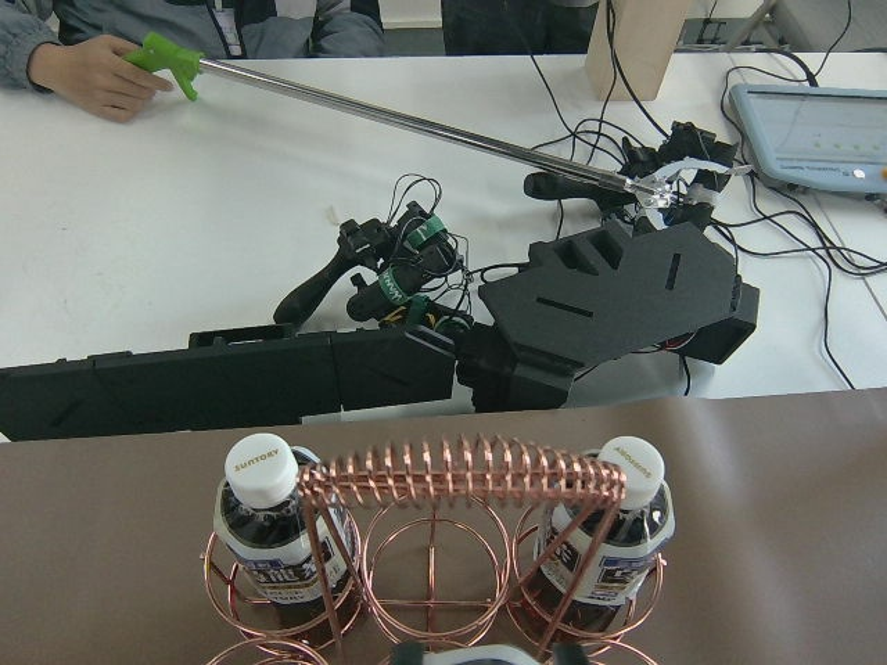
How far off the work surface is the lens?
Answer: 0.483 m
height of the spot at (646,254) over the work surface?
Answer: 0.026 m
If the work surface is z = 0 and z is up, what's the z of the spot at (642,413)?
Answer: 0.000 m
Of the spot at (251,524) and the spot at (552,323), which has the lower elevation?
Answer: the spot at (552,323)
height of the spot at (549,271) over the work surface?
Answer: 0.023 m
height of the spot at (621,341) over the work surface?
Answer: 0.030 m
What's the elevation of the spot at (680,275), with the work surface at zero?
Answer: 0.028 m
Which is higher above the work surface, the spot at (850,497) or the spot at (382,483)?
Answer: the spot at (382,483)
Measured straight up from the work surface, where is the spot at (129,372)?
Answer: 0.042 m
